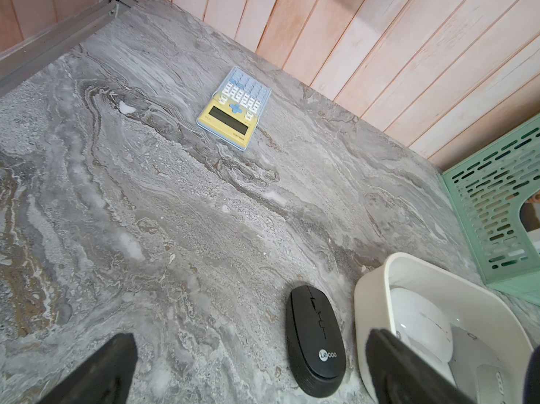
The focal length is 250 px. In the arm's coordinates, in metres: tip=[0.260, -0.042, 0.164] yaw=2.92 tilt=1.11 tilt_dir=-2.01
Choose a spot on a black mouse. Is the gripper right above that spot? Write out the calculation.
Black mouse: pixel (315, 340)
Going straight down, the gripper lands at: (180, 361)
Error right in the image ~ 0.122 m
Error up in the image ~ 0.017 m
Image right, in the arm's axes = (cos(yaw), sin(yaw)) = (cos(2.92), sin(2.92)) = (-0.976, 0.220)
Image up, in the arm's axes = (-sin(yaw), cos(yaw)) = (-0.220, -0.976)
Move = error right * image right + error up * image up = 0.122 * (-0.976, 0.220) + 0.017 * (-0.220, -0.976) = (-0.123, 0.010) m
Target = tip + move = (0.260, -0.042) + (-0.123, 0.010) = (0.137, -0.032) m
Length of the move = sqrt((-0.123)**2 + 0.010**2) = 0.123 m
Lined up (within 0.02 m)? 0.123 >= 0.02, so no
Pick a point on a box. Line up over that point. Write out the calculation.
Box: pixel (370, 291)
Going straight down, the gripper lands at: (180, 361)
Error right in the image ~ 0.203 m
Error up in the image ~ 0.068 m
Image right, in the arm's axes = (cos(yaw), sin(yaw)) = (cos(2.92), sin(2.92)) = (-0.976, 0.220)
Image up, in the arm's axes = (-sin(yaw), cos(yaw)) = (-0.220, -0.976)
Move = error right * image right + error up * image up = 0.203 * (-0.976, 0.220) + 0.068 * (-0.220, -0.976) = (-0.213, -0.022) m
Target = tip + move = (0.260, -0.042) + (-0.213, -0.022) = (0.047, -0.064) m
Length of the move = sqrt((-0.213)**2 + (-0.022)**2) = 0.214 m
Lined up to begin with (within 0.02 m)? 0.214 >= 0.02, so no
